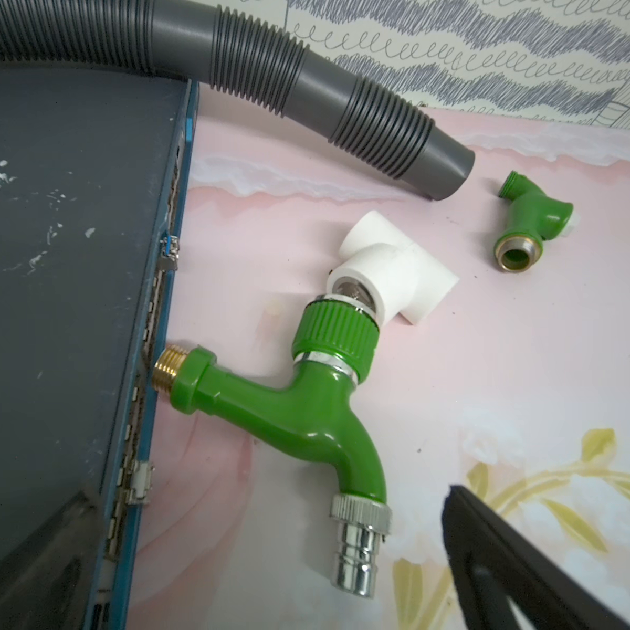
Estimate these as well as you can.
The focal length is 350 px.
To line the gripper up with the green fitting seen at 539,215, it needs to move 193 millimetres to the right.
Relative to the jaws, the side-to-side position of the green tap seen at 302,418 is 12 millimetres to the right.
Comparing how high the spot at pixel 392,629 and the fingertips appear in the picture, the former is lower.
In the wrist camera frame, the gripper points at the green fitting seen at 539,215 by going up.
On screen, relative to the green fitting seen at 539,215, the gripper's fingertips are lower.
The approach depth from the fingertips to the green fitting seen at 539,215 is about 194 millimetres.
